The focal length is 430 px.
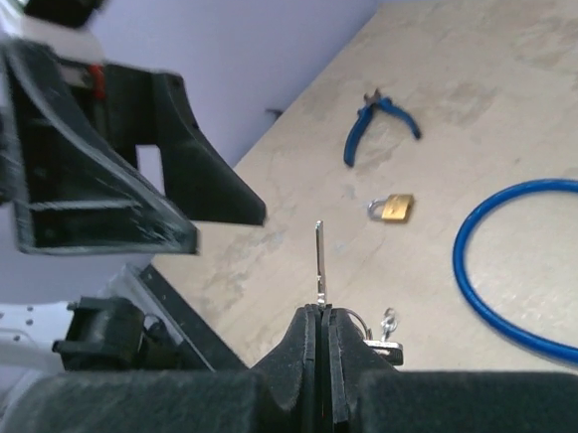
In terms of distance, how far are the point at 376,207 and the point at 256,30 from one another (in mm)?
442

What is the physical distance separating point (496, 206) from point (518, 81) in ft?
0.674

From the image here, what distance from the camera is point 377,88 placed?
0.680m

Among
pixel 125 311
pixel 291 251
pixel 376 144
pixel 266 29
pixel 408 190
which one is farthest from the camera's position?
pixel 266 29

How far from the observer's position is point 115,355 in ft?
1.483

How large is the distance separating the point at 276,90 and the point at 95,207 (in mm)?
685

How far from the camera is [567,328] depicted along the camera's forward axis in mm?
338

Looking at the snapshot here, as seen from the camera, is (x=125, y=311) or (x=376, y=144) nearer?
(x=125, y=311)

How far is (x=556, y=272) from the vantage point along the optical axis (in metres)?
0.370

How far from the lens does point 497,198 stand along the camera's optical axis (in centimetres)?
44.4

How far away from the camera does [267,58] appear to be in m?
0.825

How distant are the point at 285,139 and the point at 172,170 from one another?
19.59 inches

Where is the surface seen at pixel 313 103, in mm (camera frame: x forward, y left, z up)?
(797, -47, 206)

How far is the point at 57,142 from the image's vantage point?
0.708 ft

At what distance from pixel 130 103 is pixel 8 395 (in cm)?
67.4

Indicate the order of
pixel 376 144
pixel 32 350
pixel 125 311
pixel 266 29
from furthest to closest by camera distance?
pixel 266 29 > pixel 376 144 > pixel 125 311 > pixel 32 350

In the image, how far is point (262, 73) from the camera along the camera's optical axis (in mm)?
827

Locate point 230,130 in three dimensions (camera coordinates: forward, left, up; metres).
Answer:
(0.827, 0.107, 0.160)

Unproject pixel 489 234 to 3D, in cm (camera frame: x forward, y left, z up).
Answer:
(43.2, -21.0, -1.9)

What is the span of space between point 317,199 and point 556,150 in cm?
31.0

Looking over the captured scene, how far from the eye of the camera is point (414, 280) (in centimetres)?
45.0

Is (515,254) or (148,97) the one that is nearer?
(148,97)

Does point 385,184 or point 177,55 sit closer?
point 385,184
